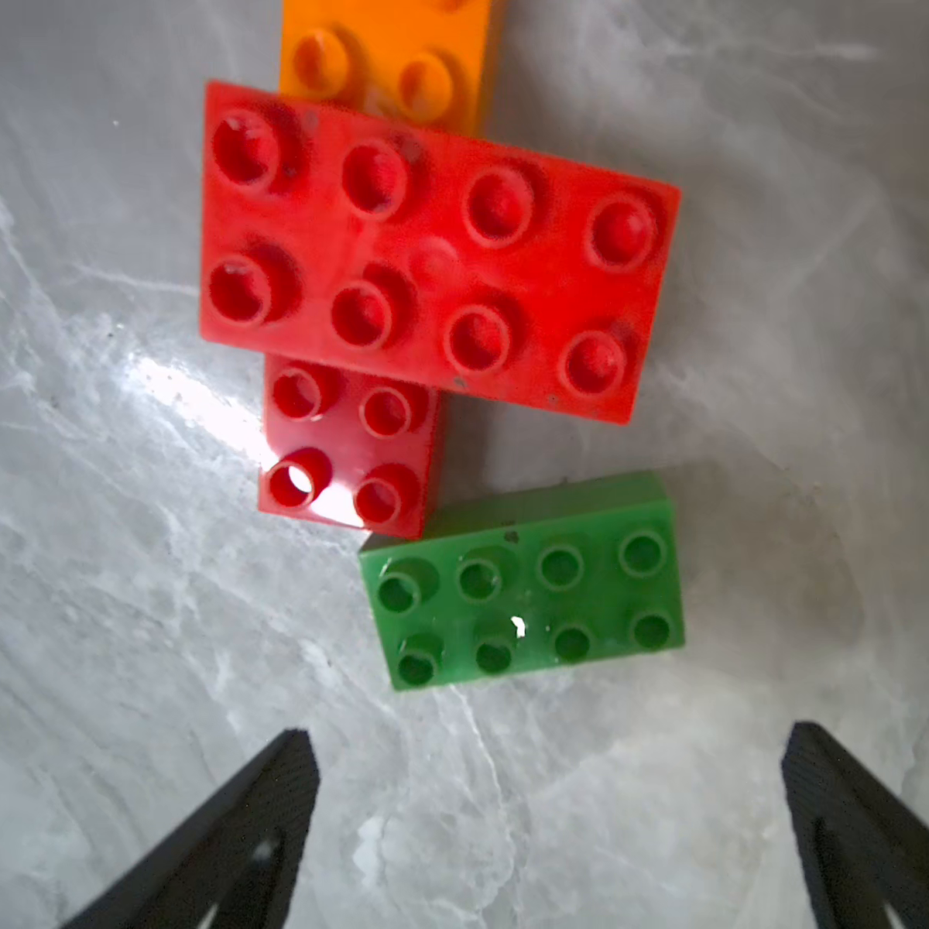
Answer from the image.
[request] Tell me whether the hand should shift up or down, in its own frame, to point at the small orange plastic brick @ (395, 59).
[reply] up
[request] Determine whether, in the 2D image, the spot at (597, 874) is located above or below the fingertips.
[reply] below
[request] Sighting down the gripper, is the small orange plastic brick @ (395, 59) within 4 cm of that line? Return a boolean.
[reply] false
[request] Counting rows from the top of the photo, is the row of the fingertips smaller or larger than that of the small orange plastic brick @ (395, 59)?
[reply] larger
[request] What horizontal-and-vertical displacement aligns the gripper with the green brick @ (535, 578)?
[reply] left by 0.2 cm, up by 2.0 cm
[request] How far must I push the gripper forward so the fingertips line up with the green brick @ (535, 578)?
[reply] 2.3 cm
